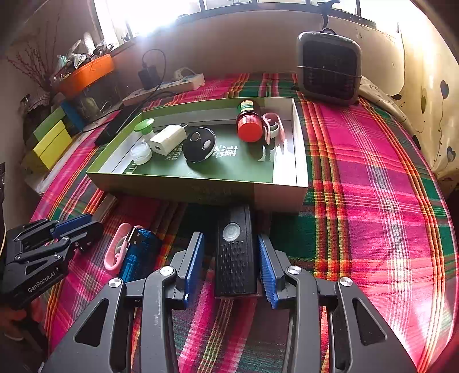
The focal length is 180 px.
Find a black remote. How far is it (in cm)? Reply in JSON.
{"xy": [236, 252], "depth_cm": 10.1}
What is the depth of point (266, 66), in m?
0.383
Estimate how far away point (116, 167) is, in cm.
21.6
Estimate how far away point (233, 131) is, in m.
0.219
